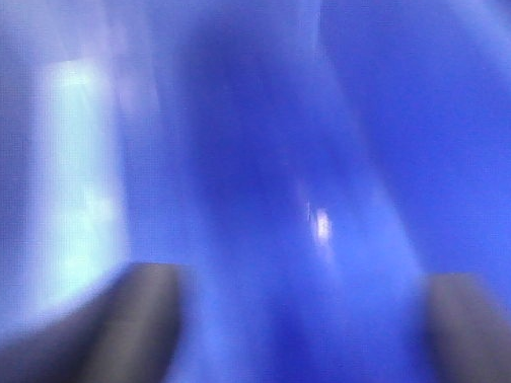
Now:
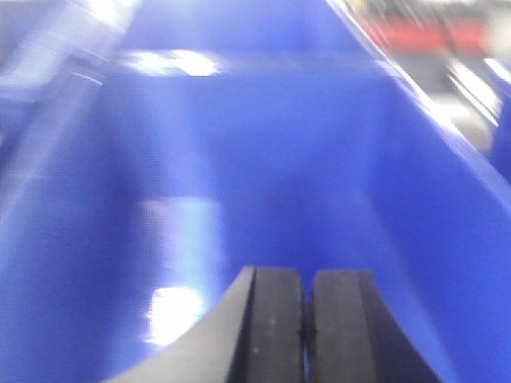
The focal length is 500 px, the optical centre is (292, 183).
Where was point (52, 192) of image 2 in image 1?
out of view
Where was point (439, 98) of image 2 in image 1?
out of view
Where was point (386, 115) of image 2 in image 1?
out of view
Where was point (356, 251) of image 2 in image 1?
[305, 155]
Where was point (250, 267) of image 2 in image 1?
moved
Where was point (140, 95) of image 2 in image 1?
out of view
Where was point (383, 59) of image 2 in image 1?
out of view
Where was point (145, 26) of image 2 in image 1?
out of view
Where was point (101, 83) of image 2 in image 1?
out of view
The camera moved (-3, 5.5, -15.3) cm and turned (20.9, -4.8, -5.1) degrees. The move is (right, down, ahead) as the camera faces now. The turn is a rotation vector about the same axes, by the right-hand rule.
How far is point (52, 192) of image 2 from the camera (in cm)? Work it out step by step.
In image 1: out of view, so can't triangulate
Depth ≈ 36.6 cm
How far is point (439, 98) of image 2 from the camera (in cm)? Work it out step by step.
In image 1: out of view, so can't triangulate
Depth ≈ 105.0 cm
